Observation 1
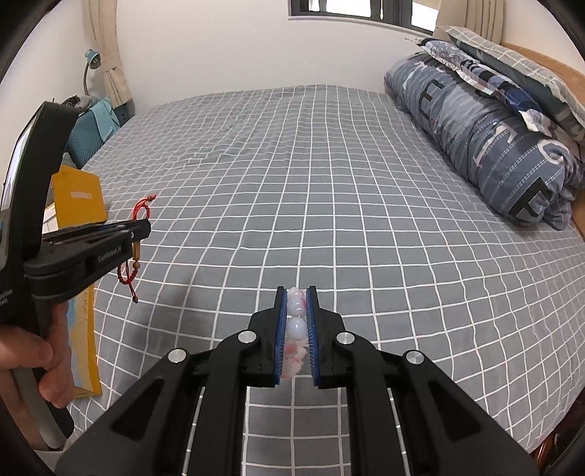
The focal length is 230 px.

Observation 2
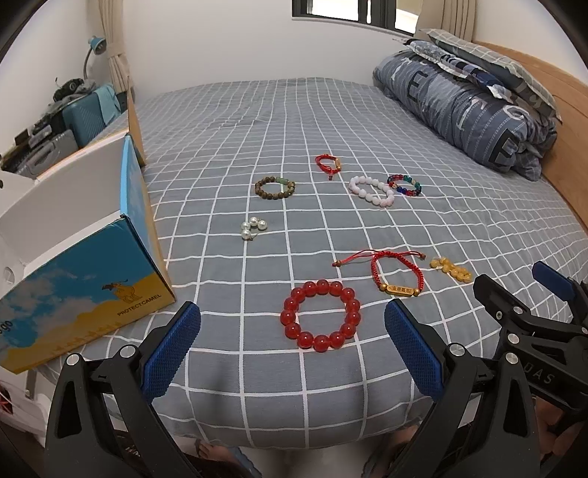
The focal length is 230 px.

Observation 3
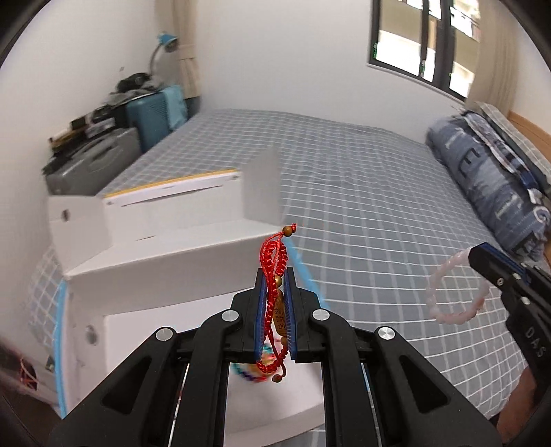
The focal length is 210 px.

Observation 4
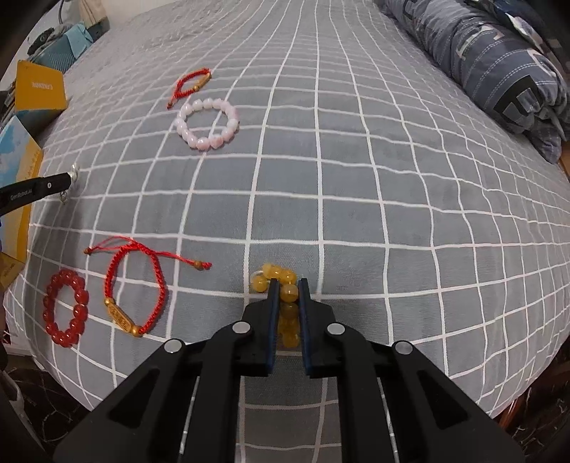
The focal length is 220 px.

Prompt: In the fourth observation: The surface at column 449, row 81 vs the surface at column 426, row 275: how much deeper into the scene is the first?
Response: The depth offset of the surface at column 449, row 81 relative to the surface at column 426, row 275 is 182 mm.

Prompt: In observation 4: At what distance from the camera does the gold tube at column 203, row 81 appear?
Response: Looking through the camera, the gold tube at column 203, row 81 is about 214 mm away.

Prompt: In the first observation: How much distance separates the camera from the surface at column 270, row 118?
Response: The depth at the surface at column 270, row 118 is 743 mm.

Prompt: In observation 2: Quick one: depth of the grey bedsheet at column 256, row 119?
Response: Along the camera's viewing axis, the grey bedsheet at column 256, row 119 is 655 mm out.

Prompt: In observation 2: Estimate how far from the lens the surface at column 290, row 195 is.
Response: The range from the camera to the surface at column 290, row 195 is 327 mm.

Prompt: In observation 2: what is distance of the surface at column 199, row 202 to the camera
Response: Relative to the camera, the surface at column 199, row 202 sits at a depth of 316 mm.

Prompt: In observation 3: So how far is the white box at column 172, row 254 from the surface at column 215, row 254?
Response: The direct distance between the white box at column 172, row 254 and the surface at column 215, row 254 works out to 56 mm.

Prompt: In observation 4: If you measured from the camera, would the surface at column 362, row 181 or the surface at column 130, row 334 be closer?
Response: Out of the surface at column 362, row 181 and the surface at column 130, row 334, closest to the camera is the surface at column 130, row 334.

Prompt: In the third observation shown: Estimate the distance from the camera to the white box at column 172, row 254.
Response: The distance between the lens and the white box at column 172, row 254 is 238 mm.

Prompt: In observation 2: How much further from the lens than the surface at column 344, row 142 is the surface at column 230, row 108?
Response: The extra depth of the surface at column 230, row 108 over the surface at column 344, row 142 is 257 mm.

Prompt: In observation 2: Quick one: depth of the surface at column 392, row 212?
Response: The depth of the surface at column 392, row 212 is 310 mm.

